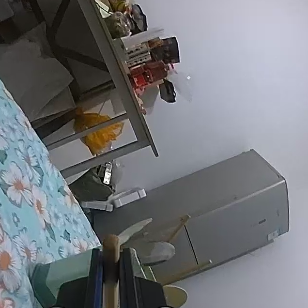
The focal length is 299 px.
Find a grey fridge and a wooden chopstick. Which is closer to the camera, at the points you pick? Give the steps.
Grey fridge: pixel (231, 216), depth ≈ 215.2 cm
Wooden chopstick: pixel (111, 293), depth ≈ 11.6 cm
Depths: 11.6 < 215.2
Closer to the camera: wooden chopstick
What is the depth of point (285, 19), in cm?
202.0
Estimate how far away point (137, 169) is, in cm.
260.9
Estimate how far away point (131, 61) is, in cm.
141.7
